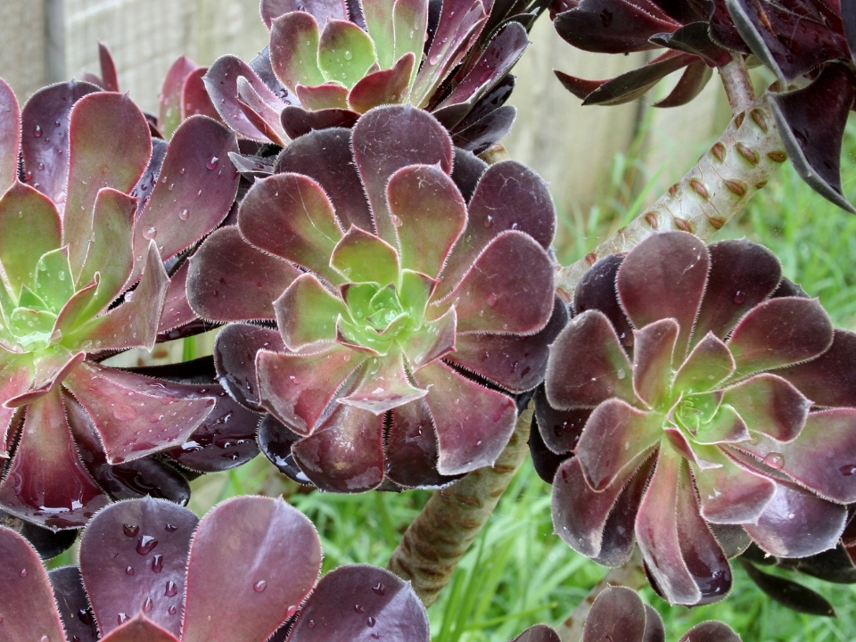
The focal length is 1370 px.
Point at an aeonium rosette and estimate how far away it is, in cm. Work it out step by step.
Location: (383, 300)
Endpoints: (359, 489), (407, 109)
Apparent span = √((407 - 359)² + (489 - 109)²) = 383 px
Real span ≈ 13.5 cm
Distance from the camera = focal length · real span / apparent span = 1370 · 13.5 / 383 = 48.3 cm
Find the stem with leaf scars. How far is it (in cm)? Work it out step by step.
Location: (704, 179)
Endpoints: (565, 299), (772, 116)
Apparent span = √((772 - 565)² + (299 - 116)²) = 276 px
Real span ≈ 10.7 cm
Distance from the camera = focal length · real span / apparent span = 1370 · 10.7 / 276 = 53.1 cm
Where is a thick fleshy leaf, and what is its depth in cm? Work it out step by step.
Location: (99, 162)
Endpoints: (72, 272), (119, 94)
Apparent span = √((119 - 72)² + (272 - 94)²) = 184 px
Real span ≈ 7.2 cm
Distance from the camera = focal length · real span / apparent span = 1370 · 7.2 / 184 = 53.6 cm
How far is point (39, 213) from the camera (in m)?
0.531
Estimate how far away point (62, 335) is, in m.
0.530
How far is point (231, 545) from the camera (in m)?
0.457
